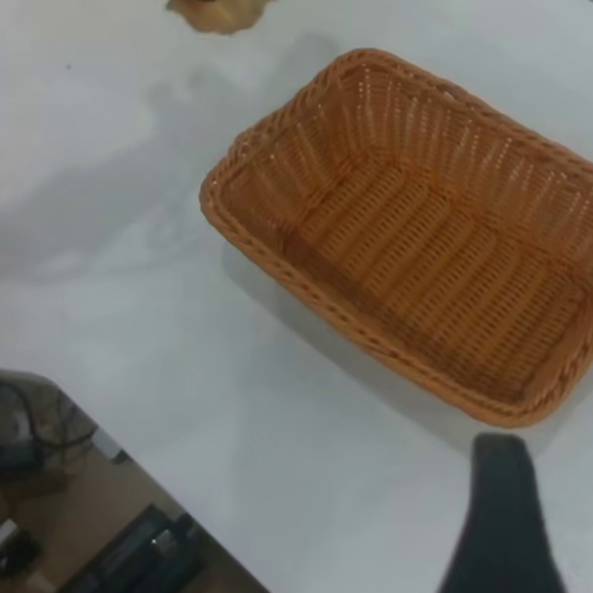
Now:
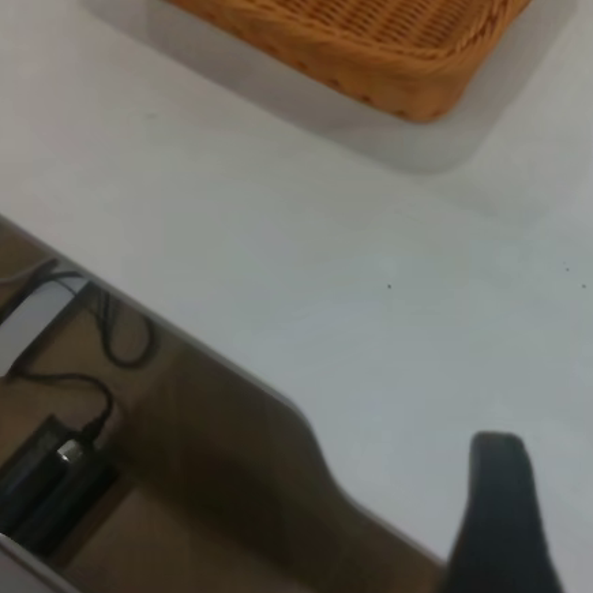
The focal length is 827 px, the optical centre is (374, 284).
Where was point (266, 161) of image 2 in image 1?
[362, 439]
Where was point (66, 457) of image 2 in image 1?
[159, 546]
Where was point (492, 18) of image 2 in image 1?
[564, 377]
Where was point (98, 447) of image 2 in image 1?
[190, 538]
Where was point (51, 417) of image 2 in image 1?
[151, 506]
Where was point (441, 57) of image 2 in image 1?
[515, 415]
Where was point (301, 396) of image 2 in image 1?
out of view
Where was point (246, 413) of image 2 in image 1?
hidden
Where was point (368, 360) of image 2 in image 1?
out of view
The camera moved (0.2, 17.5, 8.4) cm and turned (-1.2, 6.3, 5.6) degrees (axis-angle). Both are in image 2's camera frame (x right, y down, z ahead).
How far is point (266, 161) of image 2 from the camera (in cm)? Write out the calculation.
In image 1: (362, 439)
Lens distortion: small
With the camera's turn undone = (362, 439) rotated by (1.2, -6.3, -5.6) degrees = (285, 427)
Parallax in y = 427 - 161 = 266 px
Pixels from centre = 427 - 284 = 143 px
Depth = (focal length * move down - pixels from centre * move ahead) / parallax = (827 * 17.5 - 143 * 8.4) / 266 = (14472.5 - 1201.2) / 266 = 13271.3 / 266 = 49.9 cm
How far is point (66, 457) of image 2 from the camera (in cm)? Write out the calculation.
In image 1: (159, 546)
Lens distortion: small
With the camera's turn undone = (159, 546) rotated by (1.2, -6.3, -5.6) degrees = (88, 560)
Parallax in y = 560 - 457 = 103 px
Pixels from centre = 560 - 284 = 276 px
Depth = (focal length * move down - pixels from centre * move ahead) / parallax = (827 * 17.5 - 276 * 8.4) / 103 = (14472.5 - 2318.4) / 103 = 12154.1 / 103 = 118.0 cm
